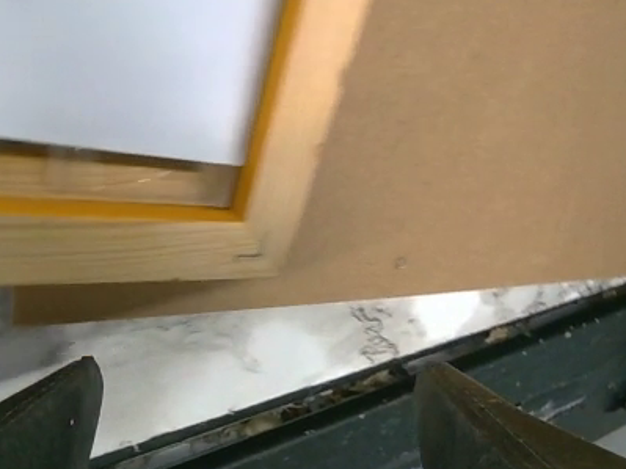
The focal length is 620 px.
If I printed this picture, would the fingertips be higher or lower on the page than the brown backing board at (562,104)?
lower
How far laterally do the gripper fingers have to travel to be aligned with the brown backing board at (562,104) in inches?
3.9 inches to the right
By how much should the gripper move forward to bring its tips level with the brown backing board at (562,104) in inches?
about 4.0 inches
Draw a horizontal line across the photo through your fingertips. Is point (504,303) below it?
no
